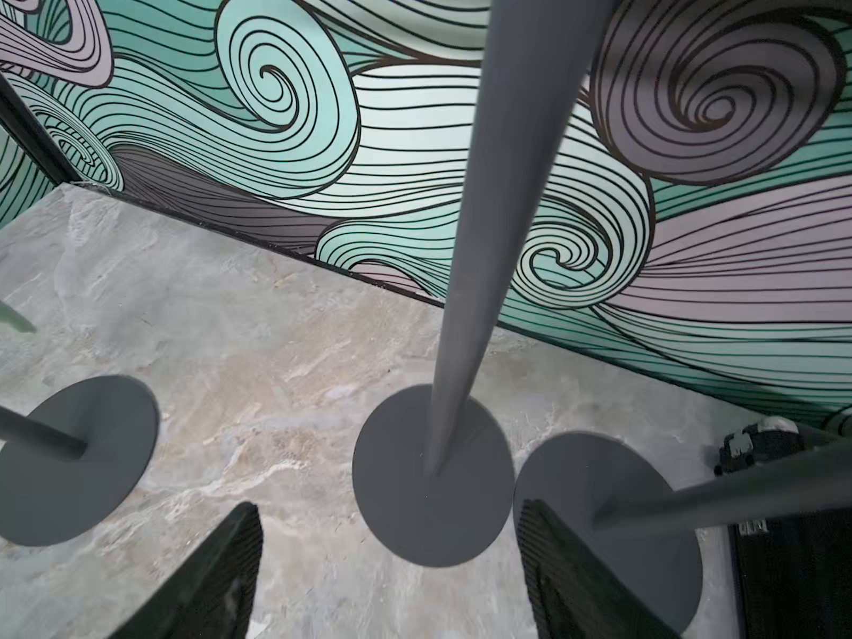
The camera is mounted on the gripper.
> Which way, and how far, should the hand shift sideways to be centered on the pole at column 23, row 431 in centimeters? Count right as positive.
-28.0
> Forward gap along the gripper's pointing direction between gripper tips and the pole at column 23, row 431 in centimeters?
14.6
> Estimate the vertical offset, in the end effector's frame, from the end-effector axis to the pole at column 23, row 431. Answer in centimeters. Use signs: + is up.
-11.0
